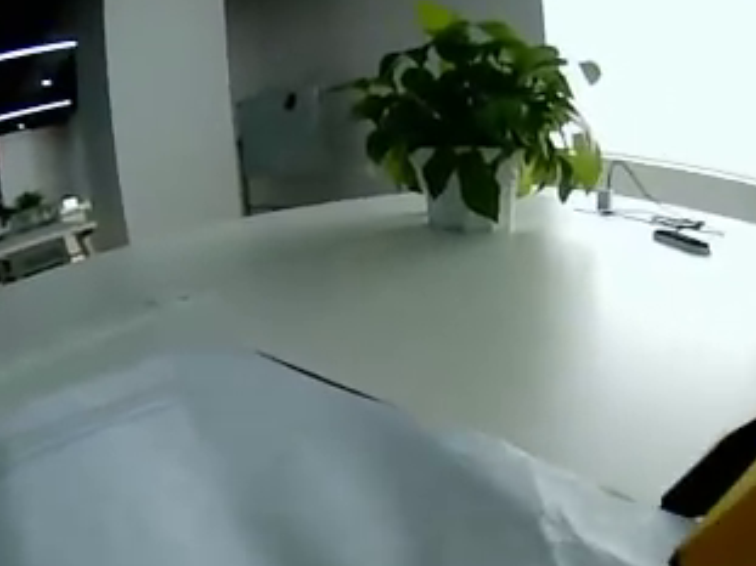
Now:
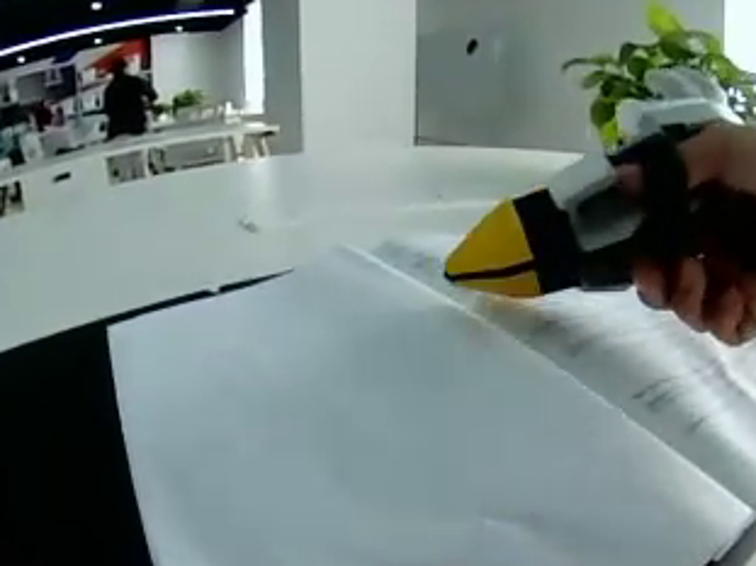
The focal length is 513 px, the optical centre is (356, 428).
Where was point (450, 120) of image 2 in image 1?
[278, 182]
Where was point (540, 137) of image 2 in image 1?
[369, 183]
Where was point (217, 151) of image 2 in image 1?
[58, 252]
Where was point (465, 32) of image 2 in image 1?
[284, 89]
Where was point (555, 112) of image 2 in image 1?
hidden
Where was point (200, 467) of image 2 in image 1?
out of view
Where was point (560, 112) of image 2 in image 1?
hidden
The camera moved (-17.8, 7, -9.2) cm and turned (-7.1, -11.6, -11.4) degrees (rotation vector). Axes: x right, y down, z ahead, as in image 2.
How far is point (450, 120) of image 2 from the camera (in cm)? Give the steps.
Match in image 1: (278, 182)
Lens distortion: too large to triangulate
Estimated depth ≈ 304.4 cm
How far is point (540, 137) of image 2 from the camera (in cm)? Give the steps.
Match in image 1: (369, 183)
Lens distortion: too large to triangulate
Estimated depth ≈ 255.7 cm
